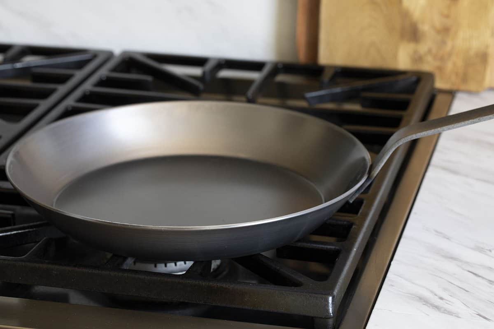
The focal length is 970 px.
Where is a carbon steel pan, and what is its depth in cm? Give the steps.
Position in the image: (199, 177)
Endpoints: (12, 184), (493, 115)
Apparent size = sqrt((493 - 12)^2 + (184 - 115)^2) = 486 px
Physical size: about 40.8 cm
Distance = focal length * physical size / apparent size = 970 * 40.8 / 486 = 81.4 cm
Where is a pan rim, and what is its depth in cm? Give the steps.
Position in the image: (185, 228)
Endpoints: (5, 171), (366, 174)
Apparent size = sqrt((366 - 5)^2 + (174 - 171)^2) = 361 px
Physical size: about 24.9 cm
Distance = focal length * physical size / apparent size = 970 * 24.9 / 361 = 66.9 cm
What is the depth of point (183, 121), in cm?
89.9
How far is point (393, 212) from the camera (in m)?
0.790
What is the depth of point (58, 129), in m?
0.840
